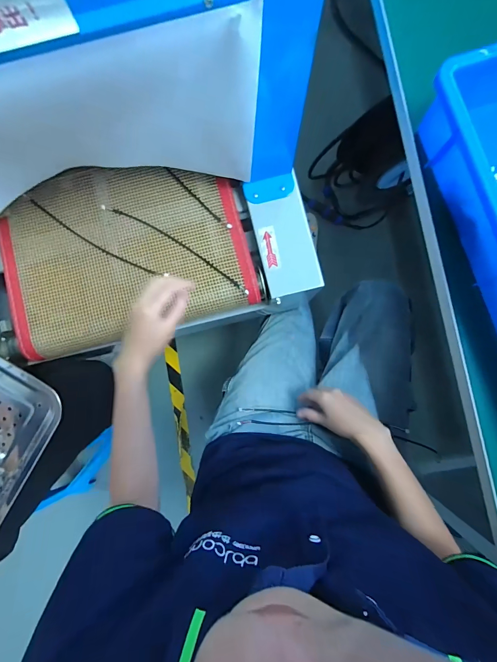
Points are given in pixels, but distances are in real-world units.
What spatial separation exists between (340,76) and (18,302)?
47.73 inches

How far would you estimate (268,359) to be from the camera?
610mm

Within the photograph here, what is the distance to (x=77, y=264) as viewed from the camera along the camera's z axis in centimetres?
50.3

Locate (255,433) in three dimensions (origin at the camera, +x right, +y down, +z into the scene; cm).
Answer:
(1.2, 17.5, 53.2)

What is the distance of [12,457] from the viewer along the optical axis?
0.495 m

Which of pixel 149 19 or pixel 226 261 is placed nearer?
pixel 149 19

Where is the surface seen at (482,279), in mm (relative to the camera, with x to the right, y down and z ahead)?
(252, -55, 337)

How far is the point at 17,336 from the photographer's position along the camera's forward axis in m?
0.493

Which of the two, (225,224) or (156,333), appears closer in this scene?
(156,333)

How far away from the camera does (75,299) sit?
1.650 feet

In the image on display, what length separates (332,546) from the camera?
0.293 m

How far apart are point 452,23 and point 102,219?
772 millimetres

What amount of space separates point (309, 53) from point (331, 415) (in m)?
0.424

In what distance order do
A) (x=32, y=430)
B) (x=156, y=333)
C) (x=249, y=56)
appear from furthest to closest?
1. (x=32, y=430)
2. (x=156, y=333)
3. (x=249, y=56)

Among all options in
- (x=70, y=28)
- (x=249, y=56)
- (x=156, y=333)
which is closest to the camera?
(x=70, y=28)

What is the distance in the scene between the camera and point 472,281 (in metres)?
0.350

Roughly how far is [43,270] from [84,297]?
73mm

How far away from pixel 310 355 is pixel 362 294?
157 millimetres

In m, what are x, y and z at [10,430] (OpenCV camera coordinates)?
(-0.375, 0.157, 0.495)

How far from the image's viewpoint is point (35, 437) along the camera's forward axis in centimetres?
48.5

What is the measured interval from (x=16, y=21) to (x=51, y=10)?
26 mm

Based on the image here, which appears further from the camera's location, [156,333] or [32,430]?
[32,430]

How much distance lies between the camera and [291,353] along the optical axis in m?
0.628
